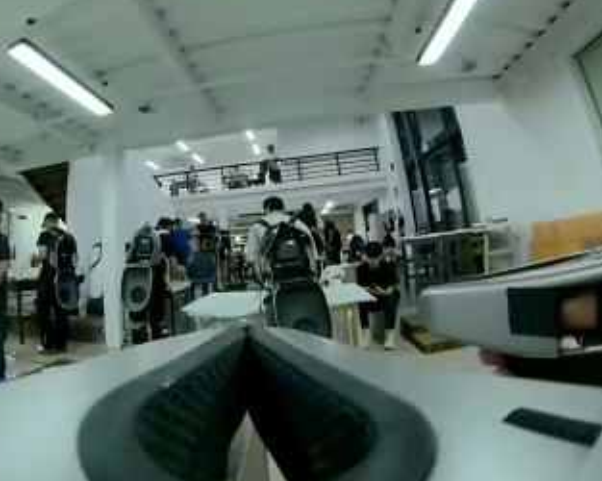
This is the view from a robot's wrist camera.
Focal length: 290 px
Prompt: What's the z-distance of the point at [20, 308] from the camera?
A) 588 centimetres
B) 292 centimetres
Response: B

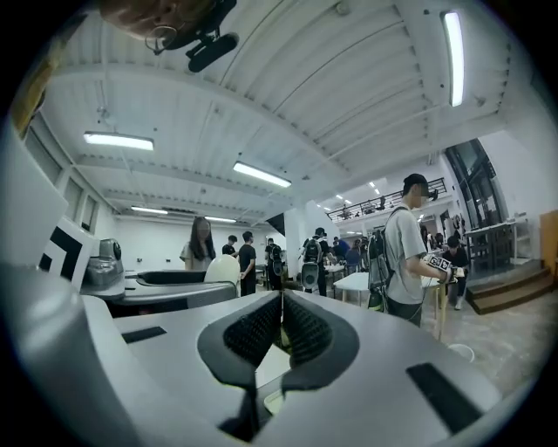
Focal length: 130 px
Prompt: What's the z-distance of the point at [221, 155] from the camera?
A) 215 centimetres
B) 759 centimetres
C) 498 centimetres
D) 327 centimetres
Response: A

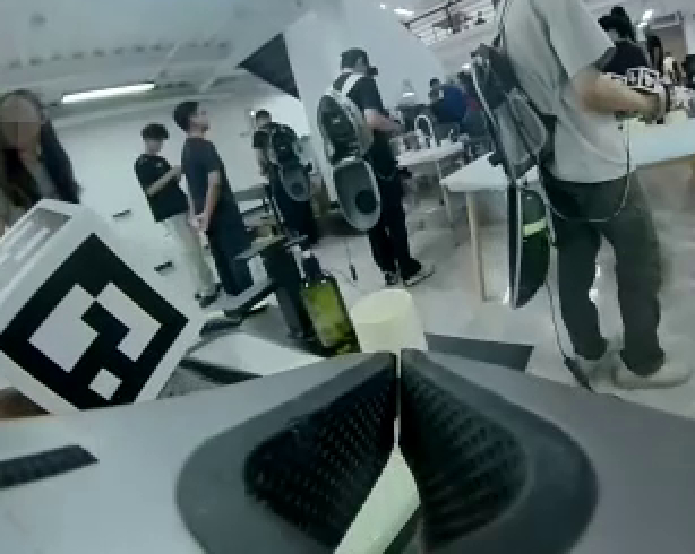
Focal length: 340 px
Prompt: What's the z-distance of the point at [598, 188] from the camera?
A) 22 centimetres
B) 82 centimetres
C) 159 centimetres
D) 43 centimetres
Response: B

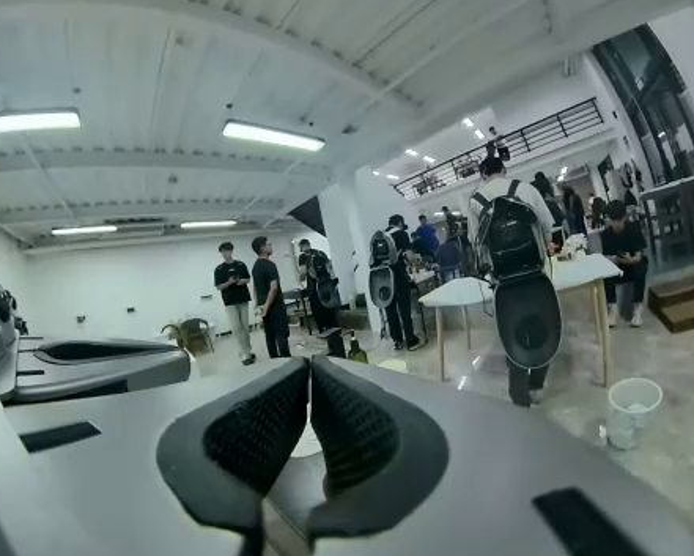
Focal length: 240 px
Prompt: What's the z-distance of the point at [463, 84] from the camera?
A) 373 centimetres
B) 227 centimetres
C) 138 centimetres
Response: B

